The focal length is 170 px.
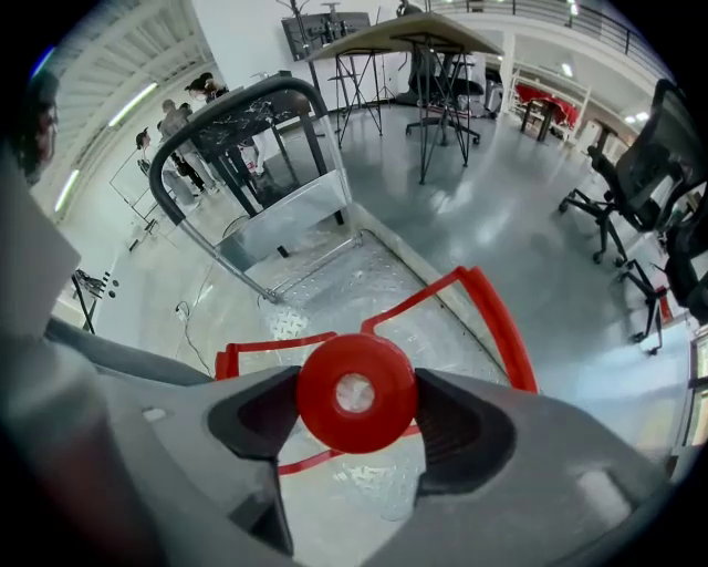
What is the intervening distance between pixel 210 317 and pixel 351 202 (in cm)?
119.9

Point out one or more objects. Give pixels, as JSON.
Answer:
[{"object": "red cap", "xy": [356, 392]}]

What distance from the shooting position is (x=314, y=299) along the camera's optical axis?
69.9cm

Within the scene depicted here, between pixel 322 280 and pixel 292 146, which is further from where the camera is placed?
pixel 292 146

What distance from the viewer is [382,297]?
0.654 metres

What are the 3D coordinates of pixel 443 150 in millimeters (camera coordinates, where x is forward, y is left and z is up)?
(955, -663, 1012)

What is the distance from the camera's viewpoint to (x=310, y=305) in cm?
69.1

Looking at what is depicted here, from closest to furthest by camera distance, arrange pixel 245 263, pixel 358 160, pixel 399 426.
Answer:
pixel 399 426 → pixel 245 263 → pixel 358 160

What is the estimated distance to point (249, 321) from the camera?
0.900 meters

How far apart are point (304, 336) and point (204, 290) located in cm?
114.4

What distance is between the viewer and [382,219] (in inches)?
27.25

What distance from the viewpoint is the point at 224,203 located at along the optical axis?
70.23 inches

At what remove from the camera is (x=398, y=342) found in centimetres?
56.5

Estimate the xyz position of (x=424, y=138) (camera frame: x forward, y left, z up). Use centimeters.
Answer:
(63.8, -35.0, 73.3)

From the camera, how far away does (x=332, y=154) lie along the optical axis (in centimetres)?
43.8

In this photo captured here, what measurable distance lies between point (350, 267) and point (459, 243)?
467mm

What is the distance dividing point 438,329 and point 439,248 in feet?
0.983
